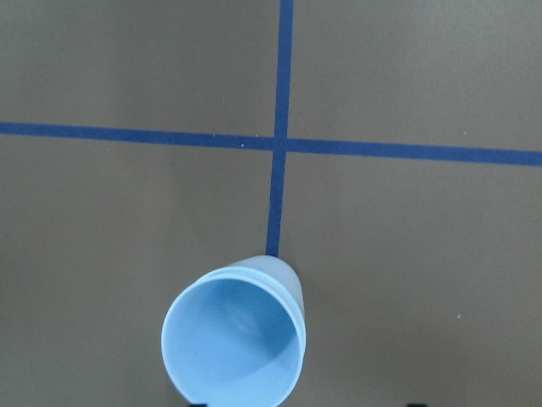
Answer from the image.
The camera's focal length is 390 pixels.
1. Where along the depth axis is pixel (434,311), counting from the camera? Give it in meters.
0.286 m.
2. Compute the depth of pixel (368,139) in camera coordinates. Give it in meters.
Somewhere near 0.287 m.
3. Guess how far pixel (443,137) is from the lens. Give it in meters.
I'd estimate 0.278 m.
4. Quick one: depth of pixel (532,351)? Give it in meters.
Its depth is about 0.276 m.
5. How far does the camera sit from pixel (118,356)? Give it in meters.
Roughly 0.335 m.
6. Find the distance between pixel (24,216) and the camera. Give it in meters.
I'd say 0.344 m.
